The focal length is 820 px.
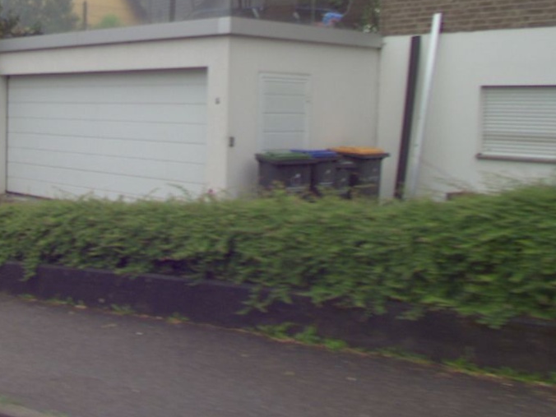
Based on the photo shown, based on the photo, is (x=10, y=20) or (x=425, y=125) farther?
(x=10, y=20)

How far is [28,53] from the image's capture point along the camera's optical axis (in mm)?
13284

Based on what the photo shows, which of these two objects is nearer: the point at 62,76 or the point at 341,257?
the point at 341,257

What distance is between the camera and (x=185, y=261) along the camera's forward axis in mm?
6654

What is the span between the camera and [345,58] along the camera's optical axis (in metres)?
12.4

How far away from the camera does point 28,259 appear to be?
721 cm

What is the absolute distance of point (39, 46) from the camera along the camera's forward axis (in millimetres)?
12971

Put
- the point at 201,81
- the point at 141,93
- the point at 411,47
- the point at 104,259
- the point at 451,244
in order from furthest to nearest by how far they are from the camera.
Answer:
the point at 411,47
the point at 141,93
the point at 201,81
the point at 104,259
the point at 451,244

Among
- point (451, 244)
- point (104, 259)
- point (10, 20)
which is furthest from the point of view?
point (10, 20)

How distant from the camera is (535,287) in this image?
17.5 feet

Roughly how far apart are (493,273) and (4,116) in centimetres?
1084

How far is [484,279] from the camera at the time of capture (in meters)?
5.46

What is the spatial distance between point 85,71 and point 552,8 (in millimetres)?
6421

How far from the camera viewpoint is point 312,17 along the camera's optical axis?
44.8 feet

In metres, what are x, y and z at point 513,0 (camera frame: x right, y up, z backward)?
(3.02, 2.70, -11.69)

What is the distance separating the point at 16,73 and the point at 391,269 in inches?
387

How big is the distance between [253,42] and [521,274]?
6207 mm

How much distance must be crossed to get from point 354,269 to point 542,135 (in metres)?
6.80

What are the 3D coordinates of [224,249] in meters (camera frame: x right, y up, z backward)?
(-0.41, -0.30, -6.21)

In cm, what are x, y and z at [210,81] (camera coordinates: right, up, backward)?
(-90, 165, -1099)

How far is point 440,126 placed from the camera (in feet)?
41.1

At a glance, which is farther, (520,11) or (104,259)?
(520,11)

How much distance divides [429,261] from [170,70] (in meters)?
6.78
